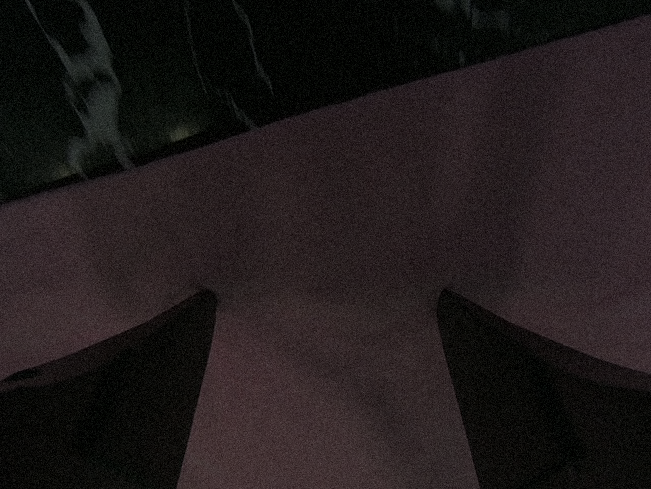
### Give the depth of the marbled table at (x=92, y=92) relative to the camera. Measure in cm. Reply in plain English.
The distance from the camera to the marbled table at (x=92, y=92) is 11.2 cm.

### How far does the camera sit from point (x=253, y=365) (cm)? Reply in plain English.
The distance between the lens and point (x=253, y=365) is 16.6 cm.

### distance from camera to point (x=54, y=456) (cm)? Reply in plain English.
Seen from the camera, point (x=54, y=456) lies at a depth of 6.4 cm.

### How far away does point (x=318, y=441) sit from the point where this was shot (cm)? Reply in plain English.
Point (x=318, y=441) has a depth from the camera of 19.2 cm.

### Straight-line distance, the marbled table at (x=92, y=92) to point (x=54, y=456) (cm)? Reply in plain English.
The distance of the marbled table at (x=92, y=92) from point (x=54, y=456) is about 9.5 cm.

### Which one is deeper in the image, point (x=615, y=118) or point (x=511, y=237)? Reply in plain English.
Checking point (x=511, y=237) against point (x=615, y=118), the farther from the camera turns out to be point (x=511, y=237).

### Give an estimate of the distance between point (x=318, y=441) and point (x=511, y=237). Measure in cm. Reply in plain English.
Taking depth into account, point (x=318, y=441) and point (x=511, y=237) are 13.1 cm apart.

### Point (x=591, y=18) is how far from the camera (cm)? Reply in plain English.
The image puts point (x=591, y=18) at a depth of 10.2 cm.

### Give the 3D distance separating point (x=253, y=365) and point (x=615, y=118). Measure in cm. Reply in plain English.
The Euclidean distance from point (x=253, y=365) to point (x=615, y=118) measures 15.2 cm.

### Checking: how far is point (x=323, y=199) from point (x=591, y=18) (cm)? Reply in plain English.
The straight-line distance between point (x=323, y=199) and point (x=591, y=18) is 8.6 cm.

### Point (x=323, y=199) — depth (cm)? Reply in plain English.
In this image, the depth of point (x=323, y=199) is roughly 12.8 cm.

